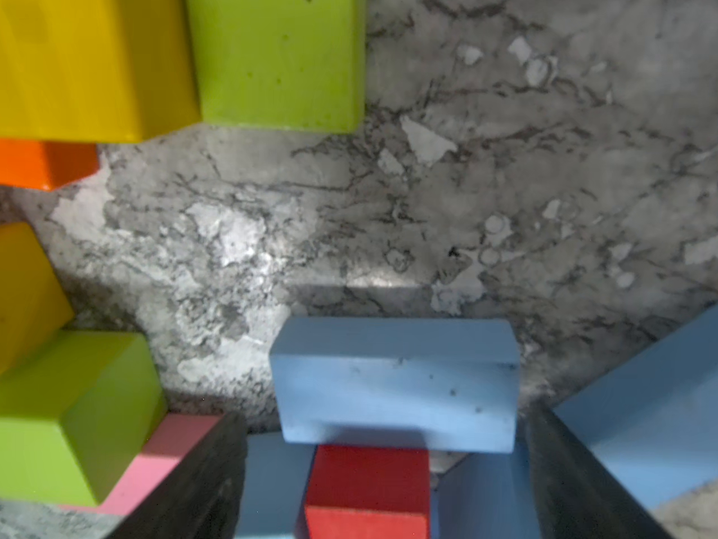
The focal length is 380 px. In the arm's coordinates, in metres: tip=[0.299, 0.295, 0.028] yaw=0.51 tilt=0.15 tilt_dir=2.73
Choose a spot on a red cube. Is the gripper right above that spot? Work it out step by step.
Red cube: pixel (367, 495)
Spot straight below the gripper: (393, 427)
Error right in the picture ≈ -0.005 m
Error up in the picture ≈ -0.010 m
Picture right, in the arm's axes = (cos(yaw), sin(yaw)) = (cos(0.51), sin(0.51)) = (0.873, 0.488)
Picture up, in the arm's axes = (-sin(yaw), cos(yaw)) = (-0.488, 0.873)
Move = error right · picture right + error up · picture up = -0.005 · (0.873, 0.488) + (-0.010) · (-0.488, 0.873) = (0.001, -0.011) m
Target = tip + move = (0.299, 0.295) + (0.001, -0.011) = (0.300, 0.284) m
Distance to move = √(0.001² + (-0.011)²) = 0.011 m
Lined up (within 0.02 m)? 0.011 < 0.02, so yes
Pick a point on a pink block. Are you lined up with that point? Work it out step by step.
Pink block: pixel (179, 432)
Spot straight below the gripper: (393, 427)
Error right in the picture ≈ -0.066 m
Error up in the picture ≈ -0.018 m
Picture right, in the arm's axes = (cos(yaw), sin(yaw)) = (cos(0.51), sin(0.51)) = (0.873, 0.488)
Picture up, in the arm's axes = (-sin(yaw), cos(yaw)) = (-0.488, 0.873)
Move = error right · picture right + error up · picture up = -0.066 · (0.873, 0.488) + (-0.018) · (-0.488, 0.873) = (-0.049, -0.048) m
Target = tip + move = (0.299, 0.295) + (-0.049, -0.048) = (0.250, 0.247) m
Distance to move = √((-0.049)² + (-0.048)²) = 0.069 m
Lined up (within 0.02 m)? 0.069 ≥ 0.02, so no
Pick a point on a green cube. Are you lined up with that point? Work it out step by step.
Green cube: pixel (52, 430)
Spot straight below the gripper: (393, 427)
Error right in the picture ≈ -0.078 m
Error up in the picture ≈ 0.007 m
Picture right, in the arm's axes = (cos(yaw), sin(yaw)) = (cos(0.51), sin(0.51)) = (0.873, 0.488)
Picture up, in the arm's axes = (-sin(yaw), cos(yaw)) = (-0.488, 0.873)
Move = error right · picture right + error up · picture up = -0.078 · (0.873, 0.488) + 0.007 · (-0.488, 0.873) = (-0.072, -0.032) m
Target = tip + move = (0.299, 0.295) + (-0.072, -0.032) = (0.227, 0.263) m
Distance to move = √((-0.072)² + (-0.032)²) = 0.079 m
Lined up (within 0.02 m)? 0.079 ≥ 0.02, so no
